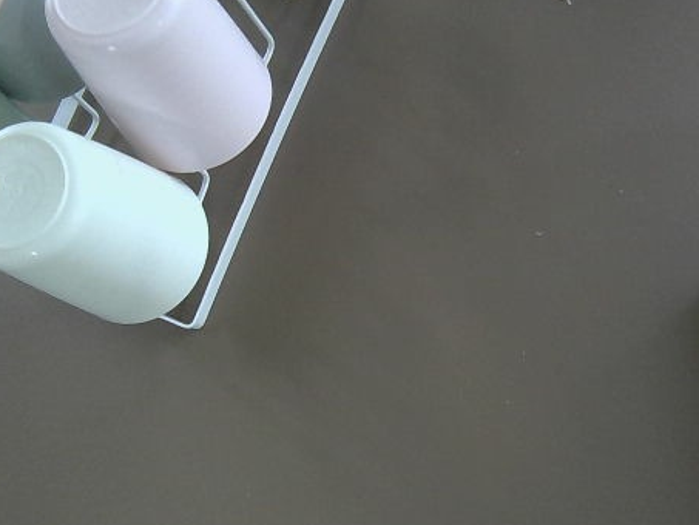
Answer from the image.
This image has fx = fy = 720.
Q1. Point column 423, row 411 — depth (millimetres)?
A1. ~397 mm

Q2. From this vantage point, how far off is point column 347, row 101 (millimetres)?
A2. ~431 mm

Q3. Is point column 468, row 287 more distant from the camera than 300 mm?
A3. Yes

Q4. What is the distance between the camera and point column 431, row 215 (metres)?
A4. ~0.413 m

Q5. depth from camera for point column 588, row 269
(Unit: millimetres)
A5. ~394 mm

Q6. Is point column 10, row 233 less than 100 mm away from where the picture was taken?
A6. No

